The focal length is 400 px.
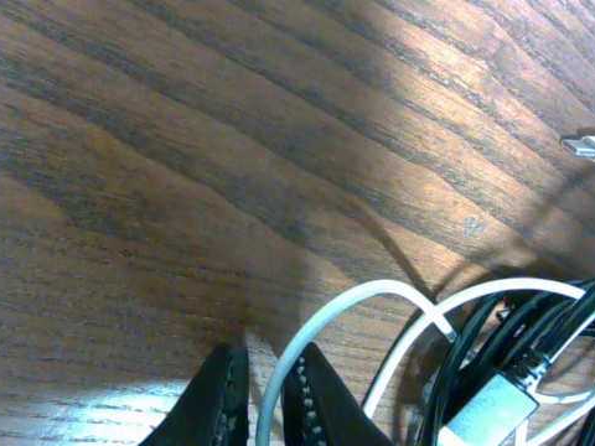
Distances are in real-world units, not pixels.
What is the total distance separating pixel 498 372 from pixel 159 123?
11.4 centimetres

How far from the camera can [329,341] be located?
0.363 feet

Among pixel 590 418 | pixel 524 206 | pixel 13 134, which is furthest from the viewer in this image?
pixel 590 418

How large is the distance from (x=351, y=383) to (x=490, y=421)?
4.2 centimetres

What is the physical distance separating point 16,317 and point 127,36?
0.06 meters

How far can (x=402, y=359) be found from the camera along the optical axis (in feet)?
0.40

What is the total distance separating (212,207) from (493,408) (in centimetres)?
9.8

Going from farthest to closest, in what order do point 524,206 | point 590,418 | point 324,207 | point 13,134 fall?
point 590,418
point 524,206
point 324,207
point 13,134

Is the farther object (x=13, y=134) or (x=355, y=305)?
(x=355, y=305)

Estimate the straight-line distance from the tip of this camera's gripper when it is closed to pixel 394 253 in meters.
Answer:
0.05

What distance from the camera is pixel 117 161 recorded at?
81mm

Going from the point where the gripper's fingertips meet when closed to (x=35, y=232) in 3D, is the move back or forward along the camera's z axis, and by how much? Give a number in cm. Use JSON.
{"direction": "back", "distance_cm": 1.8}

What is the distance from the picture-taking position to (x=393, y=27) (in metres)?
0.10

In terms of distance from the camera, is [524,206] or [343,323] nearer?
[343,323]

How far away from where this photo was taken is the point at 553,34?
0.12 meters

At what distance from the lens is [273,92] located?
92 mm

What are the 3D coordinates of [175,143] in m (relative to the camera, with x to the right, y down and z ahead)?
(-0.026, -0.017, 0.085)

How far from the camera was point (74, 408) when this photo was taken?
86mm

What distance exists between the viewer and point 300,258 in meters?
0.10

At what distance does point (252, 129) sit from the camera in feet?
0.30

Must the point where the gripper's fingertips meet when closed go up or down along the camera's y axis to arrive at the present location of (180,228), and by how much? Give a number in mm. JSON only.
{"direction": "up", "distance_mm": 33}

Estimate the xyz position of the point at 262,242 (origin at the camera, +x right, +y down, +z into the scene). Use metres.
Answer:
(-0.009, 0.005, 0.097)

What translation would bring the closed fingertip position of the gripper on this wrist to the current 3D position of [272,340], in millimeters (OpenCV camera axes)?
(1, -4, 9)

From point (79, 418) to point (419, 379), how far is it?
9.6 centimetres

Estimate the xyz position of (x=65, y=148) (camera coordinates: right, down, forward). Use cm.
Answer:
(-4.6, -1.5, 7.7)
